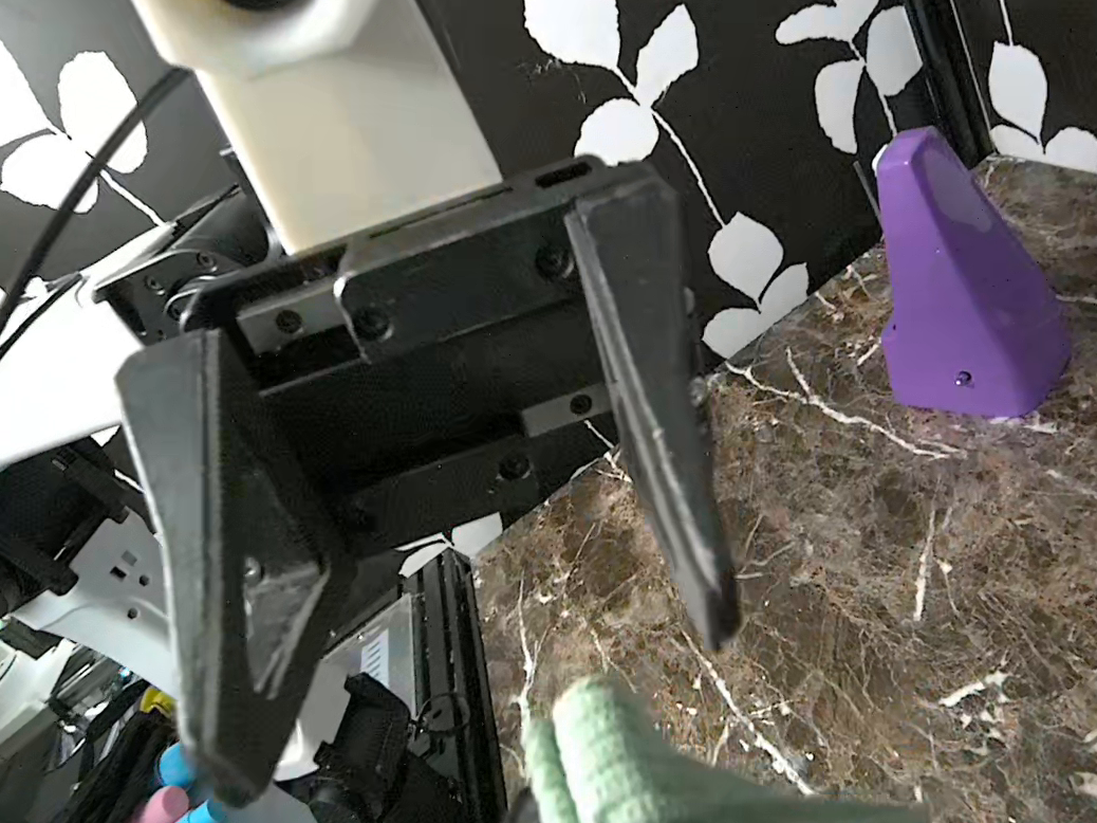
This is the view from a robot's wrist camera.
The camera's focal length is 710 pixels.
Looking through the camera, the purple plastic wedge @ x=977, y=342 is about 0.500 meters away.
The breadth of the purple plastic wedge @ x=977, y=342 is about 0.105 meters.
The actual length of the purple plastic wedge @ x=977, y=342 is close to 0.165 meters.
